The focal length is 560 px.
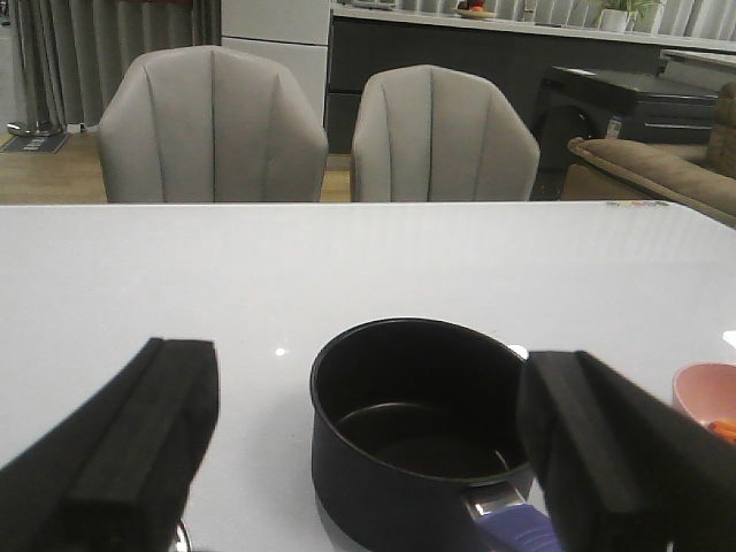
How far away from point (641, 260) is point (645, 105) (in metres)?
1.148

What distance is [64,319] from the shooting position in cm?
56.3

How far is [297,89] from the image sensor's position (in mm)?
1244

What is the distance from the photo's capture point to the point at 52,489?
2.66 inches

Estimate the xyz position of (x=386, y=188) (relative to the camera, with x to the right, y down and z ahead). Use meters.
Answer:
(0.042, -0.144, 1.301)

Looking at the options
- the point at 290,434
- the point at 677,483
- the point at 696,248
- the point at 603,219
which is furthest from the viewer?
the point at 603,219

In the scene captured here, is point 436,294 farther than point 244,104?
No

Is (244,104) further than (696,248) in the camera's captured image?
Yes

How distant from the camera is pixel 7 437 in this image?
1.387 feet

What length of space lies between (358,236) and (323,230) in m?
0.052

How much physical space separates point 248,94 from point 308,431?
93.4 cm

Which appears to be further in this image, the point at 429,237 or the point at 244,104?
the point at 244,104

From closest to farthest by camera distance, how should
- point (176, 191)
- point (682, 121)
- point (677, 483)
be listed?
point (677, 483) → point (176, 191) → point (682, 121)

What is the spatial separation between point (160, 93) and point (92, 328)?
0.739m

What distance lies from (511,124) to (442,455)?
101.8 centimetres

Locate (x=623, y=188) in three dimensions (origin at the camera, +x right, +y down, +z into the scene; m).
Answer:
(0.725, -0.177, 1.614)

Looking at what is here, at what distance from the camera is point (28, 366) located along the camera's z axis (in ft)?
1.626

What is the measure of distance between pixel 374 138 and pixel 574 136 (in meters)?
1.045

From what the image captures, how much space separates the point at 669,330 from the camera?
663mm

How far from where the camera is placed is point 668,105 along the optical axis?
1797mm

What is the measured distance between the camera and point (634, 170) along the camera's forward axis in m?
1.595

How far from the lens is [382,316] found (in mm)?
627

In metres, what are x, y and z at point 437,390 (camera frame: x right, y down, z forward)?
(0.058, 0.118, 0.477)
